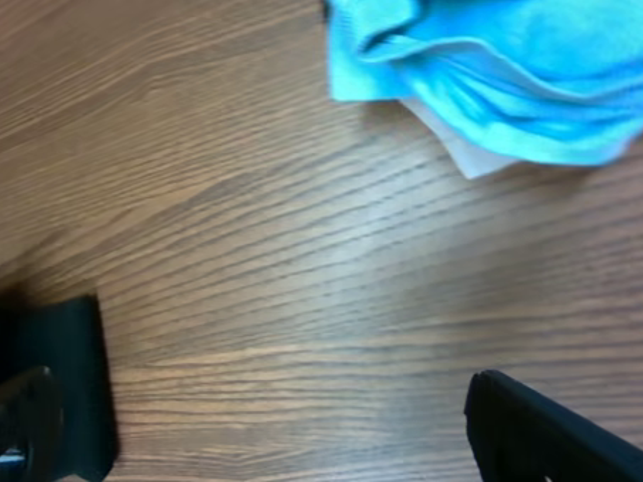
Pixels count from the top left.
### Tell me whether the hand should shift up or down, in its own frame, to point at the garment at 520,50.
Up

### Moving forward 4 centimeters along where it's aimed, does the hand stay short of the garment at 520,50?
Yes

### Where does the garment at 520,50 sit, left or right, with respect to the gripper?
Right

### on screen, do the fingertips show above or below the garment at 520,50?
Below

